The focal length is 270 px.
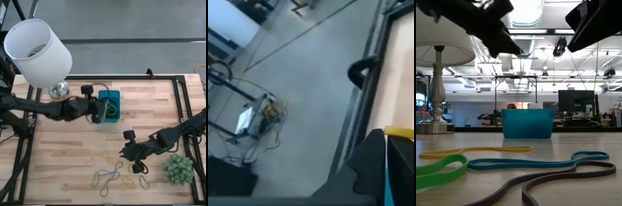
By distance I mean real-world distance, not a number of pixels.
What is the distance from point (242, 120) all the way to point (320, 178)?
5.678ft

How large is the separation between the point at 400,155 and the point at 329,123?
212.6 centimetres

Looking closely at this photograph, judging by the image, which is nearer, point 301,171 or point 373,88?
point 373,88

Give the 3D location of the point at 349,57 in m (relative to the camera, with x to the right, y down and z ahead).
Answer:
(0.367, -0.435, 2.529)

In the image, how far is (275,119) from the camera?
10.100 ft

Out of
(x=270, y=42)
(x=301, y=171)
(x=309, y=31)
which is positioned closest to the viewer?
(x=301, y=171)

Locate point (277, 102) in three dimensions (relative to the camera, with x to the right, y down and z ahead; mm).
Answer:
(-368, -12, 3263)

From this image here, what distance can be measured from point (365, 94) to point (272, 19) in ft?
18.220

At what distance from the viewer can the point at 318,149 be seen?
2.117m

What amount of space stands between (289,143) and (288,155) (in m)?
0.143

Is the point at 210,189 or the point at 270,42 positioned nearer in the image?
the point at 210,189

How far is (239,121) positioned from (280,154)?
111.5 centimetres

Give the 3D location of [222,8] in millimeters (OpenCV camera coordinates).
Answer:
(-1603, -1755, 5319)

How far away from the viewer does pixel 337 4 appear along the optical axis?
11.614 feet

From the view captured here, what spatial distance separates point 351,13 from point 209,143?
9.217 ft

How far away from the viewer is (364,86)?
505 millimetres

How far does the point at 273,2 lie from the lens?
5.955 meters

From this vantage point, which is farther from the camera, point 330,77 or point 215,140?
point 215,140

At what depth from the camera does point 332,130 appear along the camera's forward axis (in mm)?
2103

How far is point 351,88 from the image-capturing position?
221.7 centimetres

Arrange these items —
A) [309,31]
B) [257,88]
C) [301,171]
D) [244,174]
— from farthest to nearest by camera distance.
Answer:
1. [257,88]
2. [309,31]
3. [244,174]
4. [301,171]

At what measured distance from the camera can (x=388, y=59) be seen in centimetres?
52.2

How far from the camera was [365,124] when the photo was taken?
46.4 centimetres
